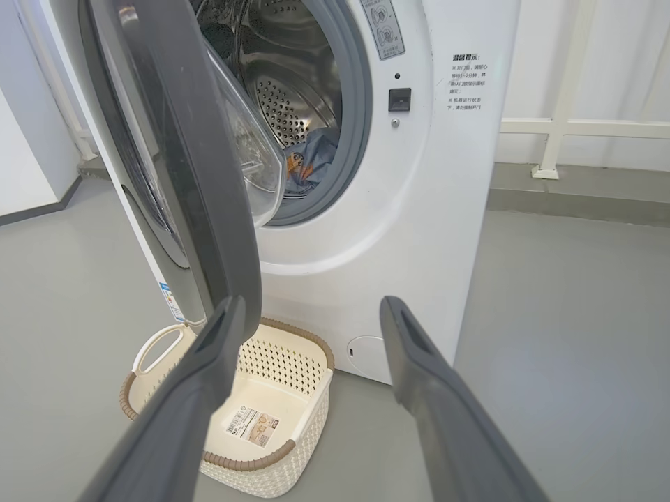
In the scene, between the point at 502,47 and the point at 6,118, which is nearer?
the point at 502,47

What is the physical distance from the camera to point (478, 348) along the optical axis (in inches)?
25.37

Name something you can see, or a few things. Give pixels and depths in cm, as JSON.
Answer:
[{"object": "white railing", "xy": [622, 128], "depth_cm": 92.7}]

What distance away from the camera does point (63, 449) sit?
0.504 metres

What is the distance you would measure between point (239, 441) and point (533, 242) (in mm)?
858

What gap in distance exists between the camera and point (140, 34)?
0.415 feet

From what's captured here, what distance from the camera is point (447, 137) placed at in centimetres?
33.1

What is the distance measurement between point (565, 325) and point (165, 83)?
0.777 m

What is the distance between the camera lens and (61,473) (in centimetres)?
47.3

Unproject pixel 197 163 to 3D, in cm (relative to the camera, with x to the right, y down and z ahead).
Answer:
(-6.3, -4.0, 15.1)

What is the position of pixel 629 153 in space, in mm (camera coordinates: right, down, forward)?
(860, -288, 1053)

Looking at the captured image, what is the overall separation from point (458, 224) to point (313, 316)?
26.6 centimetres

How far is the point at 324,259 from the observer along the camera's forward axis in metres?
0.483

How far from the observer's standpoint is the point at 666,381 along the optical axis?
56.7 centimetres

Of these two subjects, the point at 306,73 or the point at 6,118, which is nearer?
the point at 306,73

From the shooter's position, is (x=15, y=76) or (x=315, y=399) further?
(x=15, y=76)

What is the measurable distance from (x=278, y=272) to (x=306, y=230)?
0.284 feet

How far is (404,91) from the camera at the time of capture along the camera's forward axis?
338 mm
